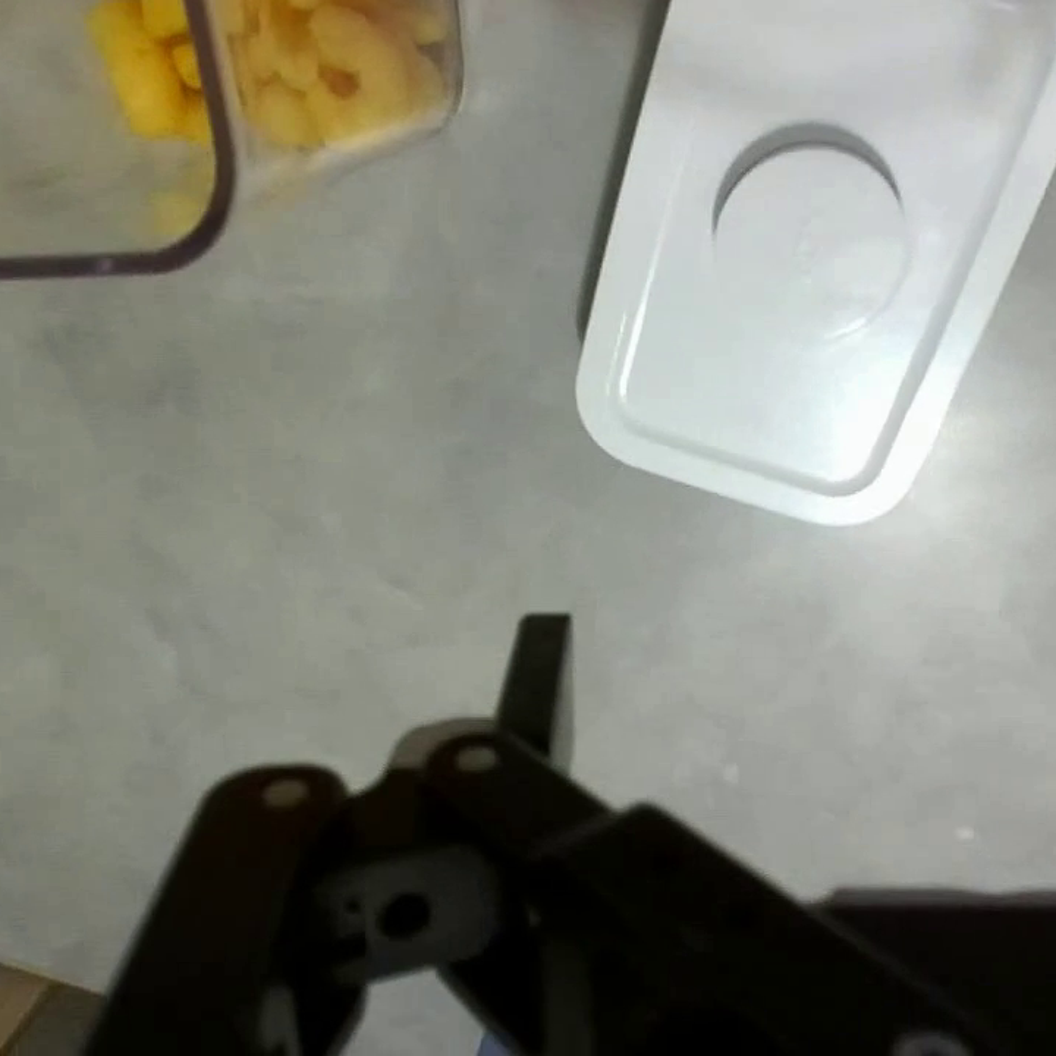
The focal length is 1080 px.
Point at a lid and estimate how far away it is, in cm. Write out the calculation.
Position in the image: (849, 141)
Opposite edges: (627, 166), (1006, 277)
Size in the image = sqrt((1006 - 627)**2 + (277 - 166)**2) = 395 px
True size ~ 11.9 cm
Depth = focal length * true size / size in the image = 1080 * 11.9 / 395 = 32.5 cm
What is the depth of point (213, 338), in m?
0.369
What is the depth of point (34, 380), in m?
0.386
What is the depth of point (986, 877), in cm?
43.7
